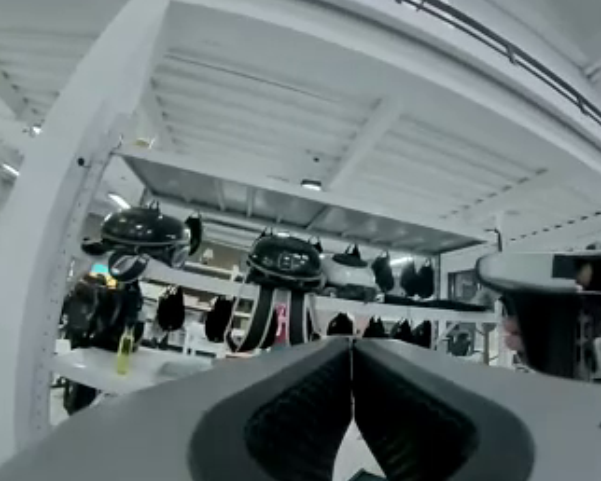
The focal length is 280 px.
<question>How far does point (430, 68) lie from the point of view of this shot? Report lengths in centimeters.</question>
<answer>about 130.3 centimeters</answer>
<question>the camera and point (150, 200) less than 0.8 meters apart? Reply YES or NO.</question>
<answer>NO</answer>
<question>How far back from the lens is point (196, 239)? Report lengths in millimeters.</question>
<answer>about 1548 millimeters</answer>
